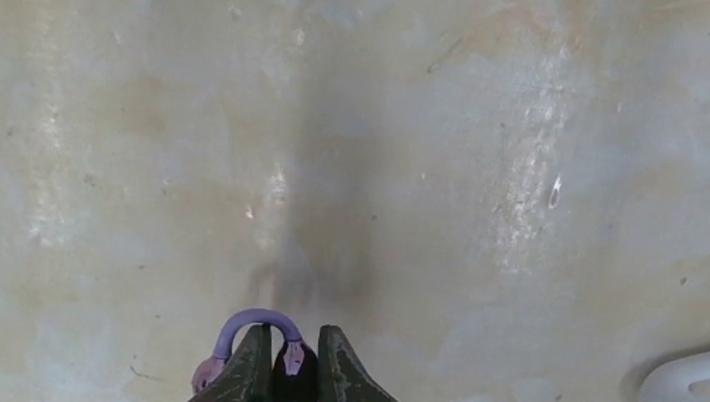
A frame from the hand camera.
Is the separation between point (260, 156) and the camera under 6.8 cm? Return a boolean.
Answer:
False
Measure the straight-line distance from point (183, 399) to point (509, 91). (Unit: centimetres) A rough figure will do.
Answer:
They're about 12 cm apart.
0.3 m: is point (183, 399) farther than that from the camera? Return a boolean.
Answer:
False
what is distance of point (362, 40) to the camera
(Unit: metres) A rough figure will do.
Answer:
Its depth is about 0.14 m.
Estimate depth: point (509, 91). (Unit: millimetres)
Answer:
Point (509, 91) sits about 142 mm away.
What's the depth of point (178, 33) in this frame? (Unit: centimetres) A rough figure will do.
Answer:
It's roughly 14 cm from the lens.
